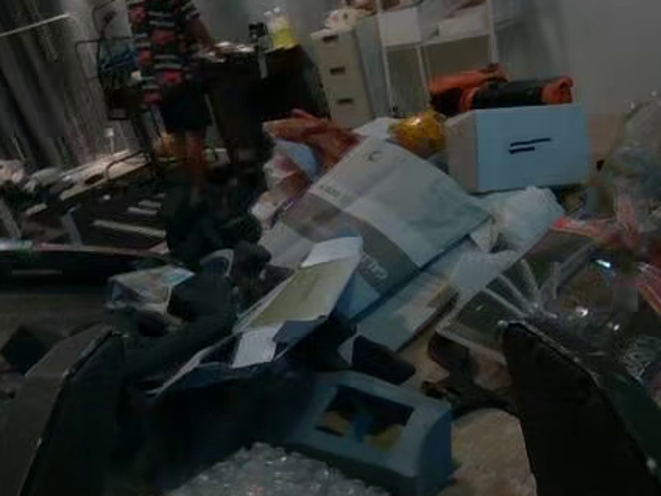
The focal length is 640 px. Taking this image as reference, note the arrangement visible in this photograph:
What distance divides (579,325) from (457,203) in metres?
0.162

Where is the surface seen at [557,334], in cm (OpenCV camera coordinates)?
(3.5, 1.3, 10.1)

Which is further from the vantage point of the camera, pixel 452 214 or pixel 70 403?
pixel 452 214

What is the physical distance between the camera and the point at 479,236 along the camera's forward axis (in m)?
0.477

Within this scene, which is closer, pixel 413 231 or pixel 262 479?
pixel 262 479

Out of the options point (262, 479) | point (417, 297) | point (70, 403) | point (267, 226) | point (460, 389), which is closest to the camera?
point (70, 403)

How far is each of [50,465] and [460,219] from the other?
439mm

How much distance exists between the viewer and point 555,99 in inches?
24.66

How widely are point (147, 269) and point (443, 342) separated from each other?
0.757ft

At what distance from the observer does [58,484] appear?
7.3cm

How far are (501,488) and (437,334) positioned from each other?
5.12 inches

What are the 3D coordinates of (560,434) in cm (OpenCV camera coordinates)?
(3.2, 2.6, 9.3)

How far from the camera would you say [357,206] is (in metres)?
0.519

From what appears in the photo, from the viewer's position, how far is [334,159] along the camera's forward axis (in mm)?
607

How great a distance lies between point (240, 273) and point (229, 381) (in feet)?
0.575

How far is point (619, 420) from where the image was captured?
0.079 metres

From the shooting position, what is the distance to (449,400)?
347 millimetres

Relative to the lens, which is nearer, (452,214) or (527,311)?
(527,311)

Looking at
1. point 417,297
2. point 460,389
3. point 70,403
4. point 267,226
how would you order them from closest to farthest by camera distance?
point 70,403 → point 460,389 → point 417,297 → point 267,226

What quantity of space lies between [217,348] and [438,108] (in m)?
0.534

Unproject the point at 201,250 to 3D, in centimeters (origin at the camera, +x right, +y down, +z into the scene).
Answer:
(-11.6, 0.2, 56.6)

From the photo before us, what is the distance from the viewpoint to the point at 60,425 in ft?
0.247

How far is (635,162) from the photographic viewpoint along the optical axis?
0.462 metres
